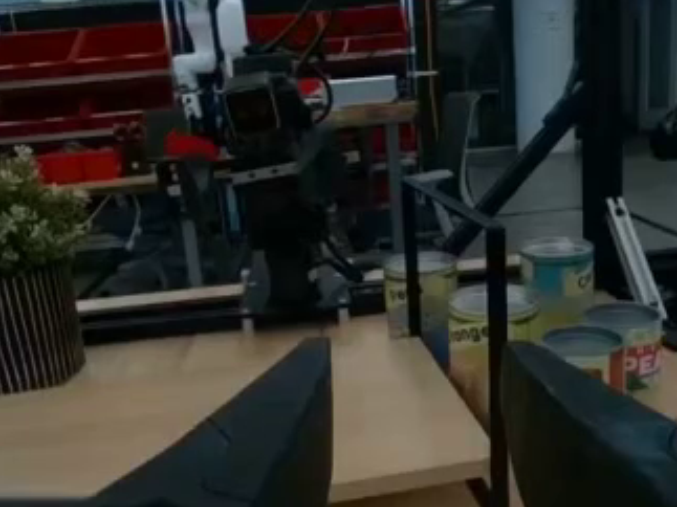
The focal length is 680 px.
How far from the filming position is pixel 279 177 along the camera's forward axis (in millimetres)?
617

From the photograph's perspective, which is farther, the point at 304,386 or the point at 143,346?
the point at 143,346

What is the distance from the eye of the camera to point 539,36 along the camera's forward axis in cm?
443.6

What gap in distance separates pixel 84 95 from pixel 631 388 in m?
3.548

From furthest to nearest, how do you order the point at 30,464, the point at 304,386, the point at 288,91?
the point at 288,91, the point at 30,464, the point at 304,386

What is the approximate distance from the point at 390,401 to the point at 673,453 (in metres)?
0.402

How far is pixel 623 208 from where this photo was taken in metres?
0.750

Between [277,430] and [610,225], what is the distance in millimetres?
744

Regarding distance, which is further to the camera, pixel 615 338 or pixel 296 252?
pixel 296 252

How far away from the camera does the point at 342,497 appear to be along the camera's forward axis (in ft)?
1.227

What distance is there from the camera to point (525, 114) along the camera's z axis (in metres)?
4.531

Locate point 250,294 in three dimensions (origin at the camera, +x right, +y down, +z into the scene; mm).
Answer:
(-100, 47, 785)

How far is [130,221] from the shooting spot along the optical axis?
3.390 metres

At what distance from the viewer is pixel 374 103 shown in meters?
2.663

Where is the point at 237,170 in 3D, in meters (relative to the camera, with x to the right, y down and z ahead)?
(-0.089, -0.074, 0.612)

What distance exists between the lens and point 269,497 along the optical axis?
6.2 centimetres

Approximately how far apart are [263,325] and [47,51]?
131.31 inches

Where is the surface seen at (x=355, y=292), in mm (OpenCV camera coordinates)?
(20, 45, 780)

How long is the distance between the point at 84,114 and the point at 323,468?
149.10 inches

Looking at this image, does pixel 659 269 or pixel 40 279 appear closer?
pixel 40 279

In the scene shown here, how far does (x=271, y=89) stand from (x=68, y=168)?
8.993ft

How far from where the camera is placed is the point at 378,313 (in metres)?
0.787

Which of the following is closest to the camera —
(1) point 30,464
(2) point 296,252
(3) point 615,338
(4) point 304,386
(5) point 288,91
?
(4) point 304,386
